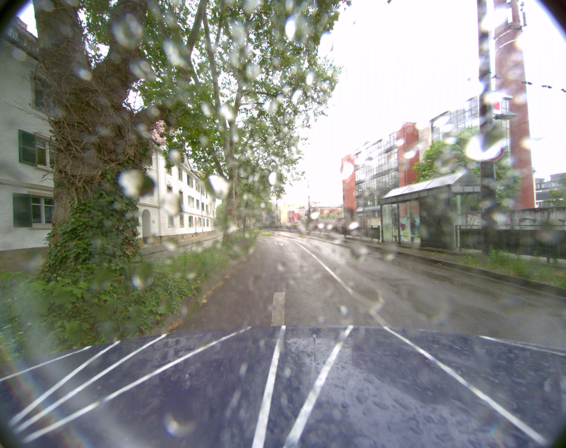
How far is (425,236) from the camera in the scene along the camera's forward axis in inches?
346

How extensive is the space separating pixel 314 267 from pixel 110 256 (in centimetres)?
601

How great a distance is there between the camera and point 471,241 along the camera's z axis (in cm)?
691

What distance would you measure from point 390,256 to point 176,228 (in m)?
22.8

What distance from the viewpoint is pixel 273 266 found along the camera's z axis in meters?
7.96

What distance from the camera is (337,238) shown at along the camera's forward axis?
18.5 m

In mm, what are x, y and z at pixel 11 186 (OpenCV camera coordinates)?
(-11933, -1753, 8715)

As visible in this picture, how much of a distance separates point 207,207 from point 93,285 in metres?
42.0

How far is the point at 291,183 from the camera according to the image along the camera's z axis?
62.8 feet

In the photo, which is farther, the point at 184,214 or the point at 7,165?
the point at 184,214

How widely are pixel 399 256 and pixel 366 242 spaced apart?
13.9ft

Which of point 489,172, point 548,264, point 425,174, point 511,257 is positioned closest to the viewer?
point 548,264

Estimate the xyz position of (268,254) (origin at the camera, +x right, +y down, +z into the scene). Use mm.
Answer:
(-856, 1577, 11269)

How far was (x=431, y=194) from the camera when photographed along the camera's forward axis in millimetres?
8400

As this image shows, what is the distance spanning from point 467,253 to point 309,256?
6.25 m

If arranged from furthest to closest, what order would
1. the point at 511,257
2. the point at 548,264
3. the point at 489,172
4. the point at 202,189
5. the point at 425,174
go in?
the point at 202,189 > the point at 425,174 > the point at 489,172 > the point at 511,257 > the point at 548,264

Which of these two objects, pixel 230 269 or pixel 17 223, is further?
pixel 17 223

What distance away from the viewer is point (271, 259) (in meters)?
9.45

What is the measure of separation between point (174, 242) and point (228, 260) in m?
18.3

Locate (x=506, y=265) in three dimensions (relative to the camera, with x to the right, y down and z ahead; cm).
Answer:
(585, 102, 524)

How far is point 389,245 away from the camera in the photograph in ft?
36.9

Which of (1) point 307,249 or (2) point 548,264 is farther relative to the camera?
(1) point 307,249

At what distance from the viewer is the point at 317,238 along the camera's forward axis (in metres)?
21.6
